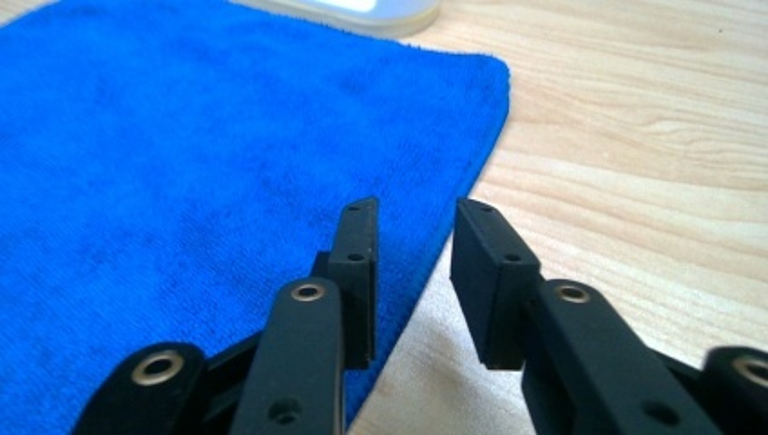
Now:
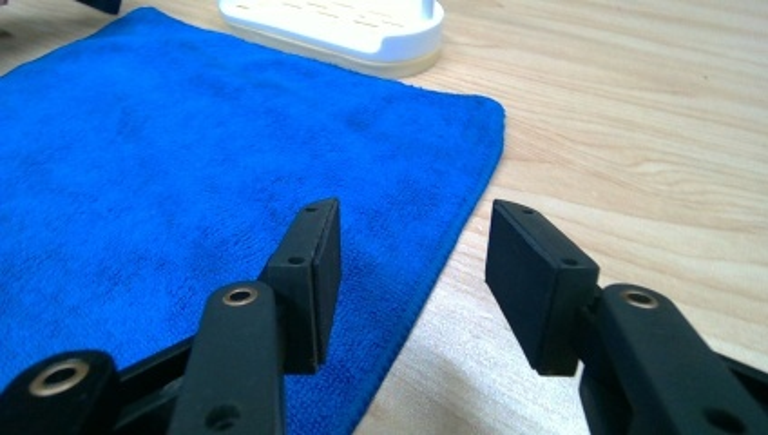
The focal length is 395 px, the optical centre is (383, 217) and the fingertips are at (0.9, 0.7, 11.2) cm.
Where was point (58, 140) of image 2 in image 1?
[31, 111]
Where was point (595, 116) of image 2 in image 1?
[604, 74]
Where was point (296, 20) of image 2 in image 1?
out of view
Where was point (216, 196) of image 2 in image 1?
[204, 167]
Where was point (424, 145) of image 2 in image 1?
[425, 108]
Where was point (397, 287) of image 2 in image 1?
[401, 257]
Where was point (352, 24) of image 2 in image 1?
out of view
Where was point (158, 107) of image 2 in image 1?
[137, 74]
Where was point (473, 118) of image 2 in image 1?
[476, 78]
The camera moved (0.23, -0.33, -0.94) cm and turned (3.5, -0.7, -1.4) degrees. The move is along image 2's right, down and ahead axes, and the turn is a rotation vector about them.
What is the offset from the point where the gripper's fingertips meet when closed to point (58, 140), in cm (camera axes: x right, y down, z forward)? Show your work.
Match in image 1: (31, 111)
Lens distortion: small
With the camera's turn undone = (31, 111) rotated by (-3.5, 0.7, 1.4) degrees = (47, 129)
Disparity in x = 47 - 58 = -11 px
Pixels from centre = 47 - 383 = -336 px
Depth = (focal length * move right - pixels from centre * move ahead) / disparity = (395 * 0.23 - (-336) * (-0.94)) / (-11) = (90.85 - 315.84) / (-11) = -224.99 / (-11) = 20.5 cm
Right of the camera = (x - centre x) * depth / focal length = (58 - 383) * 20.5 / 395 = -16.9 cm
Down from the camera = (y - centre y) * depth / focal length = (140 - 217) * 20.5 / 395 = -4.0 cm
From the fingertips = (right, down, depth) - fingertips = (-16.9, -4.0, 20.5) - (0.9, 0.7, 11.2) = (-17.8, -4.7, 9.3) cm
Is that point where the fingertips would close? no
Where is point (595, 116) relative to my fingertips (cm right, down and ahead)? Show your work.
Match in image 1: (604, 74)
Lens distortion: small
With the camera's turn undone = (604, 74) rotated by (-3.5, 0.7, 1.4) degrees = (609, 105)
Disparity in x = 609 - 595 = 14 px
Pixels from centre = 609 - 383 = 226 px
Depth = (focal length * move right - pixels from centre * move ahead) / disparity = (395 * 0.23 - 226 * (-0.94)) / 14 = (90.85 - (-212.44)) / 14 = 303.29 / 14 = 21.7 cm
Right of the camera = (x - centre x) * depth / focal length = (595 - 383) * 21.7 / 395 = 11.6 cm
Down from the camera = (y - centre y) * depth / focal length = (116 - 217) * 21.7 / 395 = -5.5 cm
From the fingertips = (right, down, depth) - fingertips = (11.6, -5.5, 21.7) - (0.9, 0.7, 11.2) = (10.7, -6.2, 10.5) cm
Is that point where the fingertips would close? no
